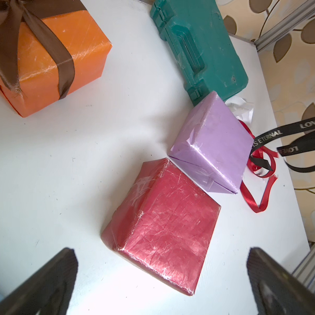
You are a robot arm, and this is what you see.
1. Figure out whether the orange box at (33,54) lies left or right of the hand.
left
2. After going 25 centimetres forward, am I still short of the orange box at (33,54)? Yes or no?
no
